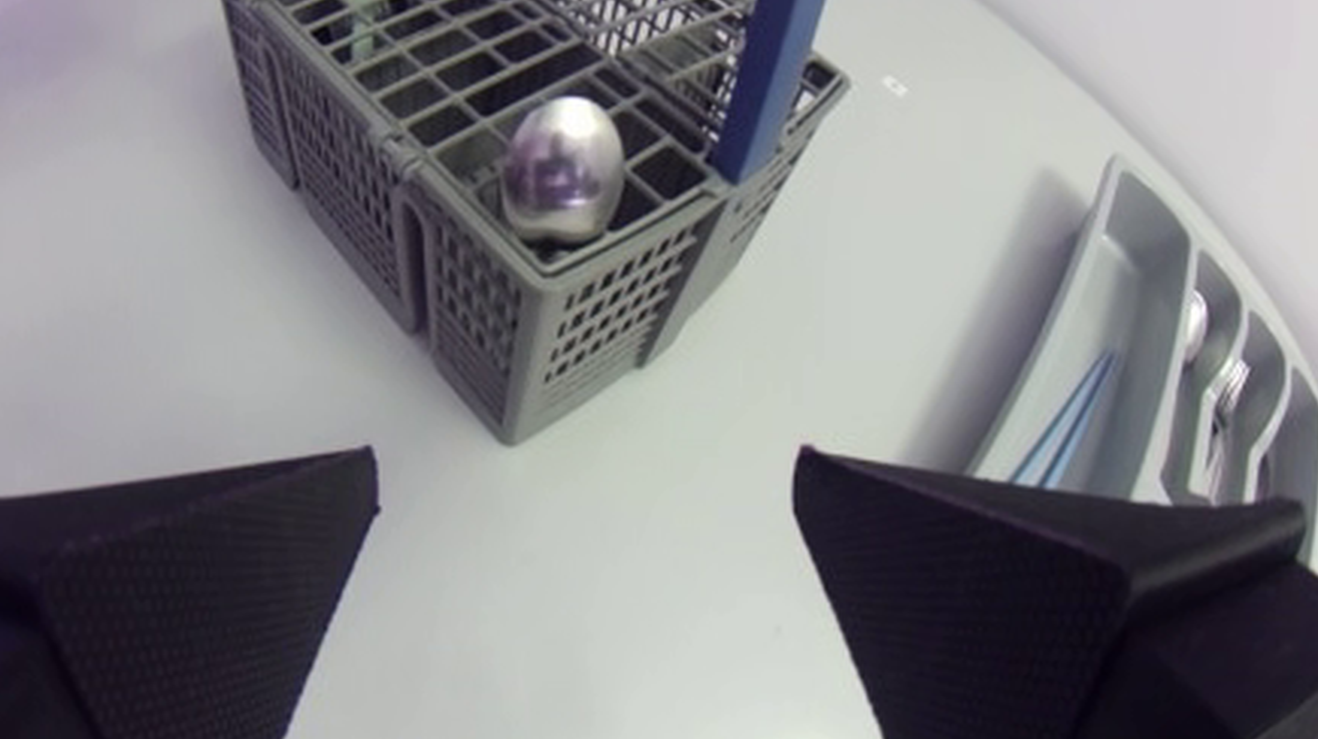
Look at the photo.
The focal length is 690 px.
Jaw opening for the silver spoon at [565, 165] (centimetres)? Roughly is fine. 3 centimetres
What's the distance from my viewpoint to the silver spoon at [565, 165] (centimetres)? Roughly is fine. 15 centimetres
